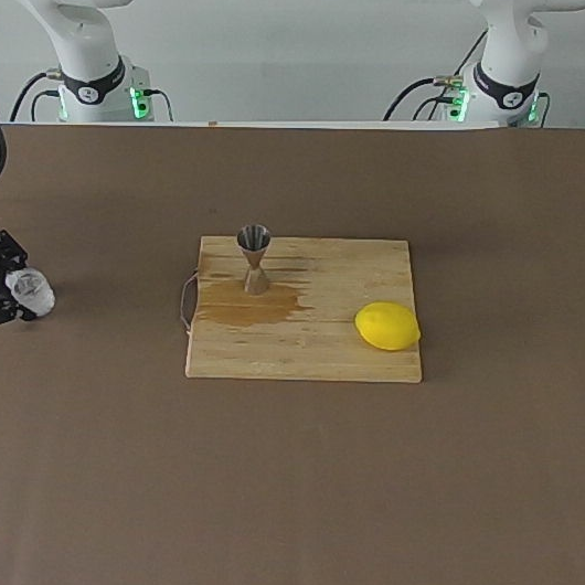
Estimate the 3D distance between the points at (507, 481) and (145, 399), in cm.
49.2
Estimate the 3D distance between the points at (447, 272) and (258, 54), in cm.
105.1
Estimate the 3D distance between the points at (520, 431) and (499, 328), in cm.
15.8
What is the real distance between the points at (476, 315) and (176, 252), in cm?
47.5
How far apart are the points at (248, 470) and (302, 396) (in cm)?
12.5
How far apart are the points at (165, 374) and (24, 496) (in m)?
0.231
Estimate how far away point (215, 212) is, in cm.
113.4
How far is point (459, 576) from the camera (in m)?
0.805
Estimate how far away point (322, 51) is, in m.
1.867
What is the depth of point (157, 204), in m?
1.138
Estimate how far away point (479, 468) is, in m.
0.883
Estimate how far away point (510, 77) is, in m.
1.273
